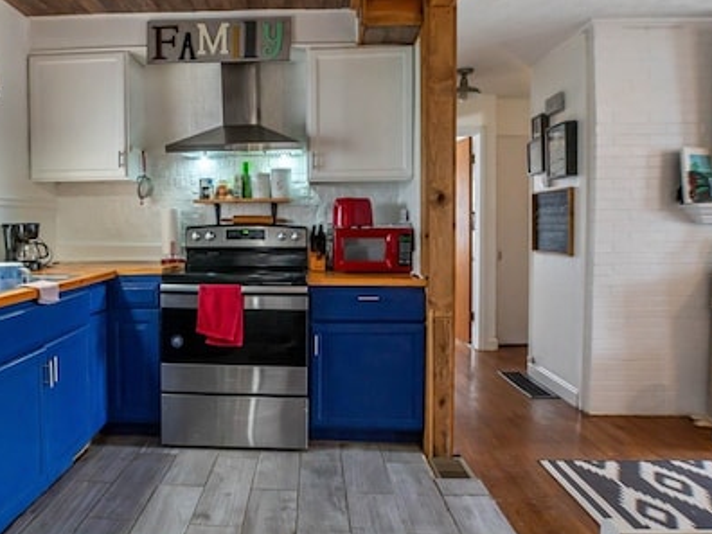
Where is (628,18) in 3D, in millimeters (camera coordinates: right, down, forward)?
(1610, -1511, 3273)

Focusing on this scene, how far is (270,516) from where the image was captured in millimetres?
2060

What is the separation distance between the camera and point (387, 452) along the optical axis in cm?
273

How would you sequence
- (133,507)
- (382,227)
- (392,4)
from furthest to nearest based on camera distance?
(382,227) → (392,4) → (133,507)

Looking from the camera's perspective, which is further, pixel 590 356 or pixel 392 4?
pixel 590 356

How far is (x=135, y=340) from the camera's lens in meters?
2.62

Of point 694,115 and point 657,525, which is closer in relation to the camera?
point 657,525

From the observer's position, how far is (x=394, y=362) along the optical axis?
273 centimetres

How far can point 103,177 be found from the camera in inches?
112

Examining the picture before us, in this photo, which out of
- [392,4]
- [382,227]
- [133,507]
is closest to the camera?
[133,507]

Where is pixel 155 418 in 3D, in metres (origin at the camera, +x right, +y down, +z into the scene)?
(-1.11, 0.83, 2.65)

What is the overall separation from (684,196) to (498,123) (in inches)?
80.4

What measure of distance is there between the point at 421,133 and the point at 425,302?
915mm

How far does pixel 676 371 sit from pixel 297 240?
8.25 feet

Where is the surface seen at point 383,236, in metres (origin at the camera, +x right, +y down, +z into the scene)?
(0.14, -0.18, 2.91)

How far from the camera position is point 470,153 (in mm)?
5176

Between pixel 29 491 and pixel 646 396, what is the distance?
3.51 metres

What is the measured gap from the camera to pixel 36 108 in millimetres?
2766

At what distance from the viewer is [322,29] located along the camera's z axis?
2.93m

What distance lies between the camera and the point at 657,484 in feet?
8.39

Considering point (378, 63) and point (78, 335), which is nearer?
point (78, 335)

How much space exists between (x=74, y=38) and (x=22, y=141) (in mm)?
711

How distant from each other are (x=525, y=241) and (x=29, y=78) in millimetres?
4457
